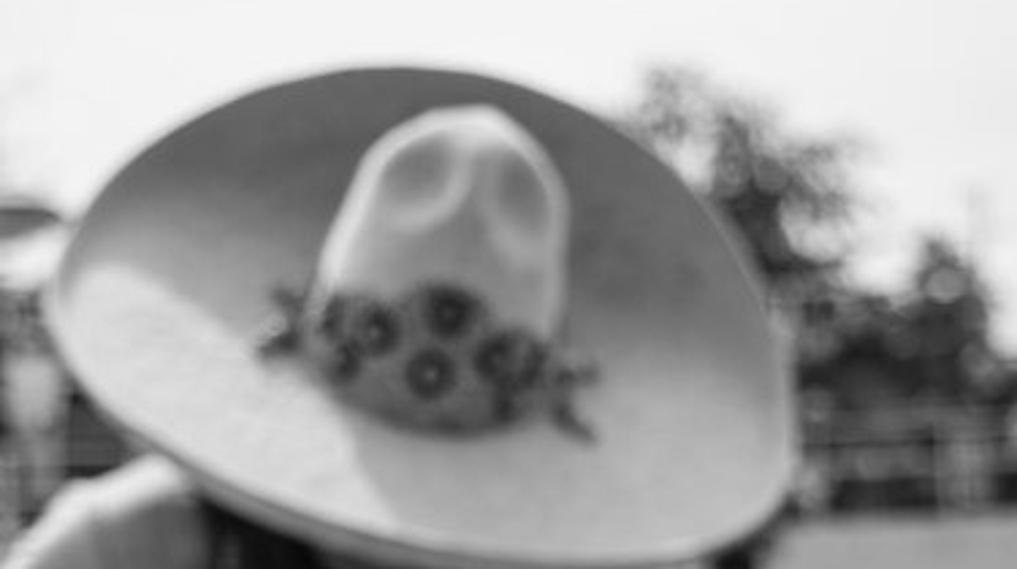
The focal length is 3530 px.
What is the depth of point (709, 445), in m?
2.739
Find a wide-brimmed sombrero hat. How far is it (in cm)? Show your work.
Location: (435, 329)
Edges: (77, 237), (787, 421)
Apparent size = √((787 - 77)² + (421 - 237)²) = 733 px
Real size ≈ 55.0 cm
Depth = focal length × real size / apparent size = 3530 × 55.0 / 733 = 264.9 cm
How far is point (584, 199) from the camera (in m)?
2.856
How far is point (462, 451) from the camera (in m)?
2.594
